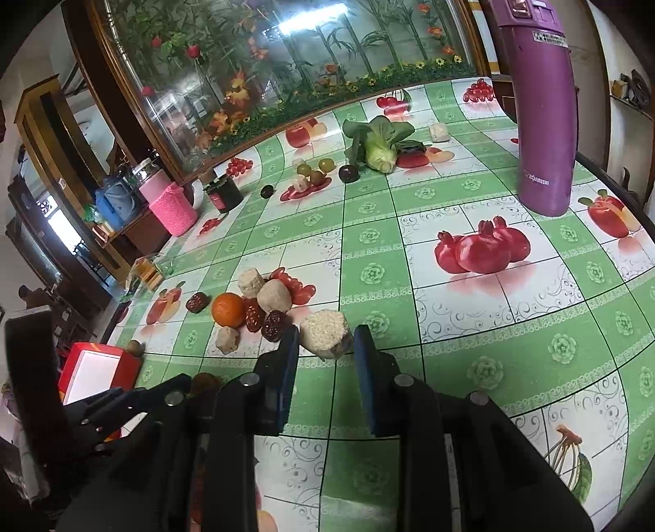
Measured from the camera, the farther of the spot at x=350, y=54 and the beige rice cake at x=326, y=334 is the spot at x=350, y=54.
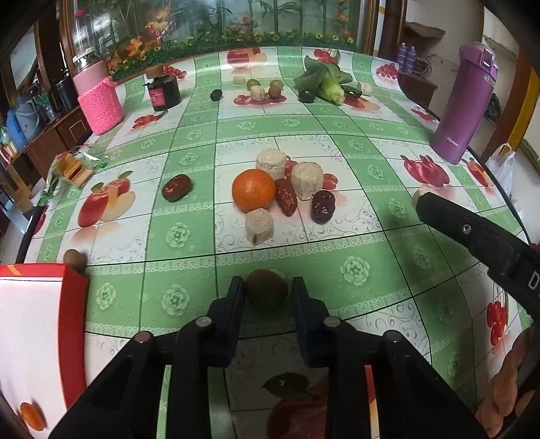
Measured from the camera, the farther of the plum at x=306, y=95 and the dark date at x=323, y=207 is the plum.
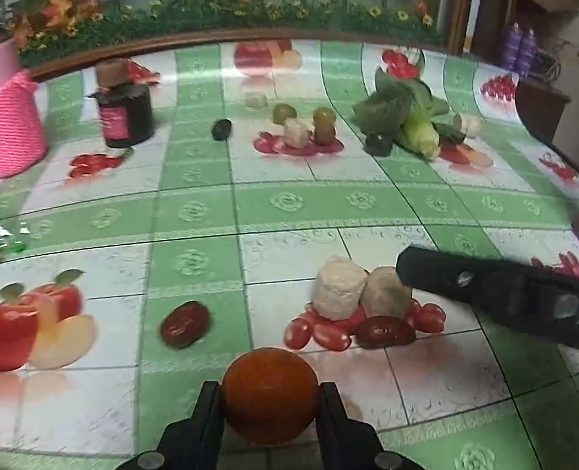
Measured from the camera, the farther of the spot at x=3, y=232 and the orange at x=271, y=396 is the spot at x=3, y=232.
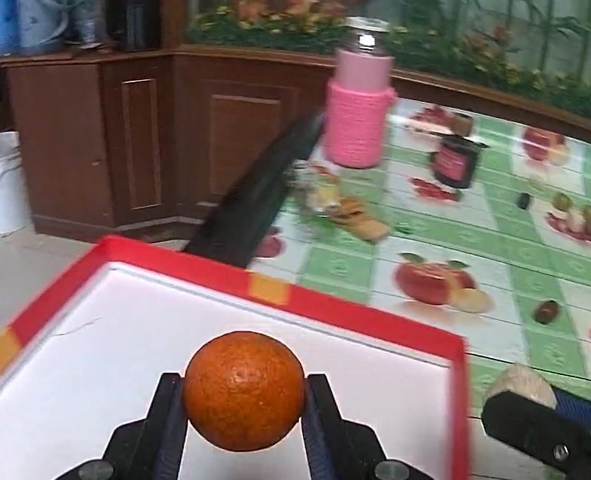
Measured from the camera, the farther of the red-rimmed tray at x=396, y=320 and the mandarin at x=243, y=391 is the red-rimmed tray.
